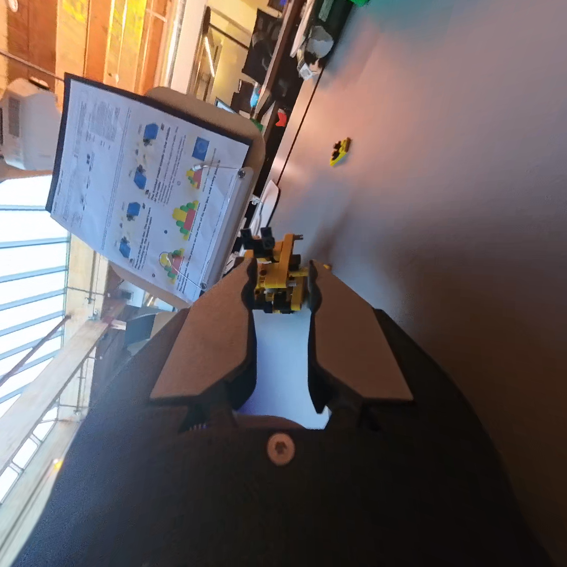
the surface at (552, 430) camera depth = 6.0cm.
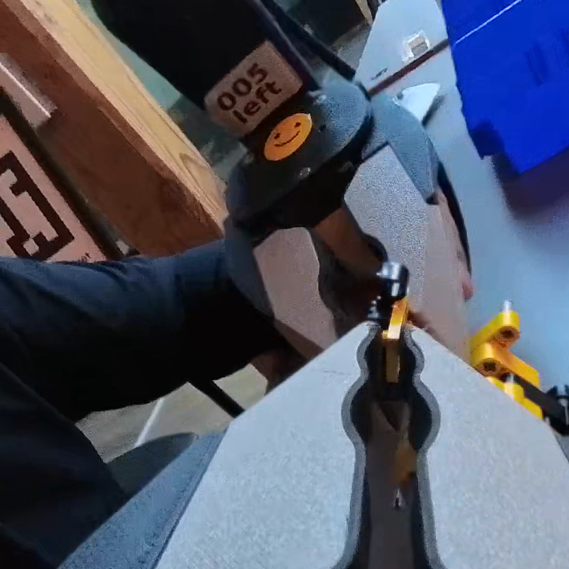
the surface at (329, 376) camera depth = 11.0cm.
